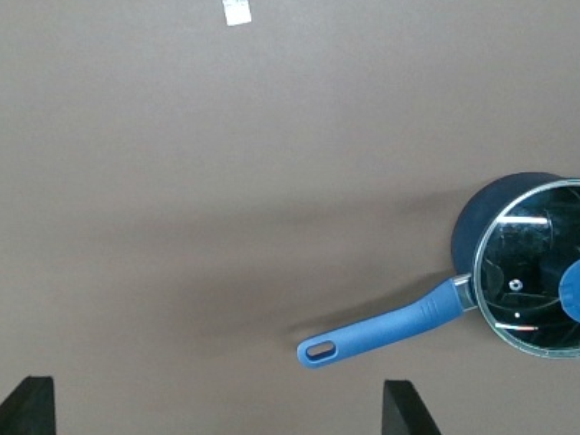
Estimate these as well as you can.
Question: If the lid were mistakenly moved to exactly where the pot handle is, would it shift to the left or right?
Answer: left

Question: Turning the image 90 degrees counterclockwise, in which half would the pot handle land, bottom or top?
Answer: top

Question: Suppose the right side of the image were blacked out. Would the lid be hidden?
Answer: yes

